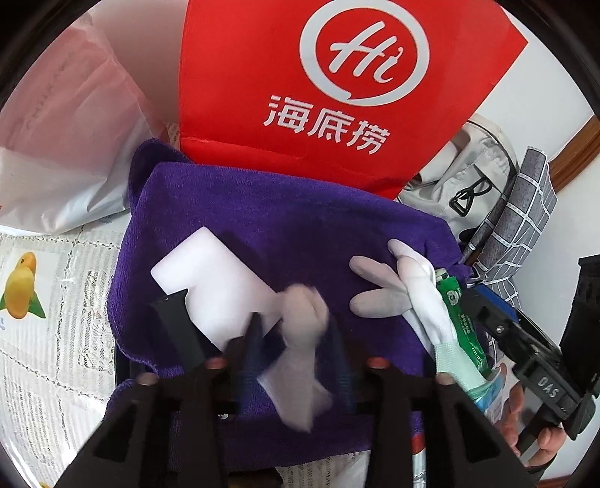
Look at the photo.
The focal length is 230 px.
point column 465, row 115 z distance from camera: 5.0 inches
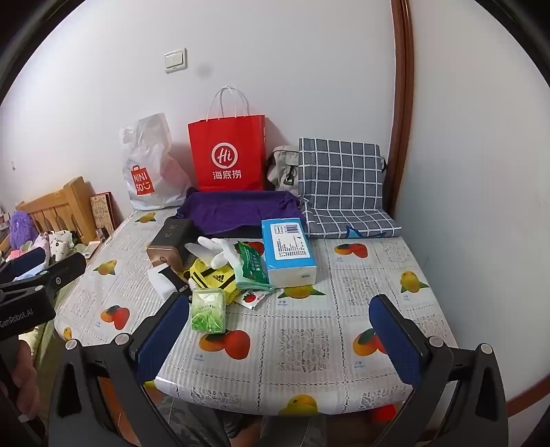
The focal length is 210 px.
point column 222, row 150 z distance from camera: 24.0 inches
